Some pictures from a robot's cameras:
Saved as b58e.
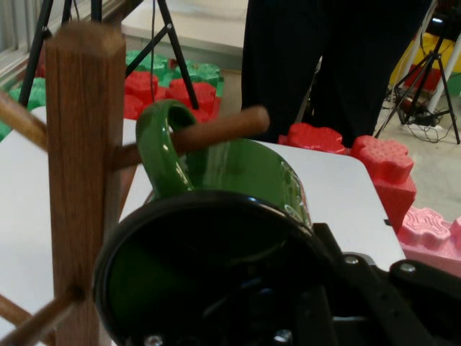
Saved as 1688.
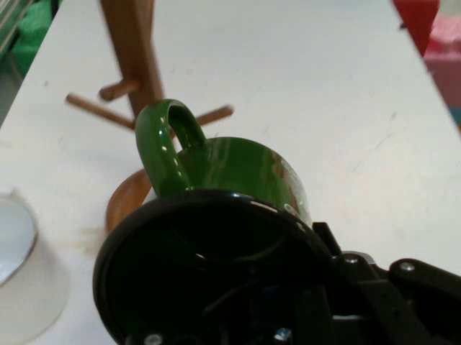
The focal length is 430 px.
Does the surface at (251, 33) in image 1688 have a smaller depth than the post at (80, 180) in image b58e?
No.
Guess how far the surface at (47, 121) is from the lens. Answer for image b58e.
Roughly 15.7 cm.
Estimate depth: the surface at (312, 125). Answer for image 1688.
Roughly 56.6 cm.
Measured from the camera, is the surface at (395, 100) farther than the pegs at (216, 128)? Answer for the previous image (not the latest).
Yes.
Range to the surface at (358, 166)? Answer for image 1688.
Roughly 51.4 cm.
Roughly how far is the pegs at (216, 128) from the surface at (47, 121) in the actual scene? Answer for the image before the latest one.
Roughly 6.0 cm.
